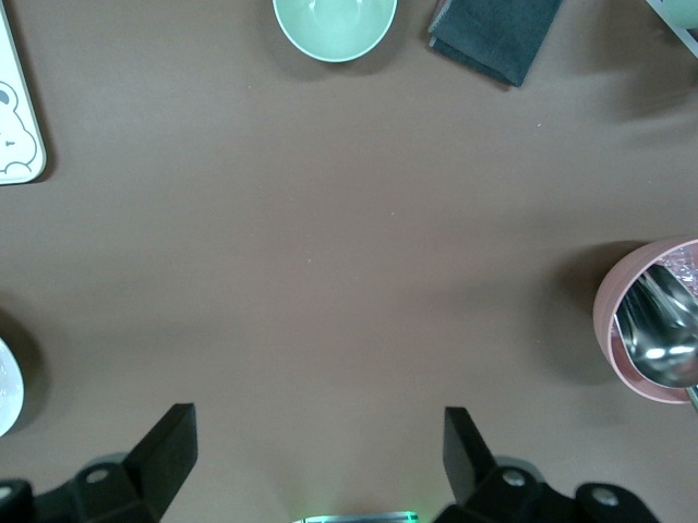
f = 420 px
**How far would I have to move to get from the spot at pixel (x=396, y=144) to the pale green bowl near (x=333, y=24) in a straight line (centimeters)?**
14.4 centimeters

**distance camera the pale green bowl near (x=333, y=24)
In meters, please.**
0.450 meters

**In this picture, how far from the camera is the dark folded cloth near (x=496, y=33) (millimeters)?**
449 millimeters

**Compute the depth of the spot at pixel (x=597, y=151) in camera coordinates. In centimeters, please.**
49.6 centimeters

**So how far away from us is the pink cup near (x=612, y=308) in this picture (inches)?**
18.6 inches

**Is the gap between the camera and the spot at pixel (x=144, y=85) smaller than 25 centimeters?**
nope

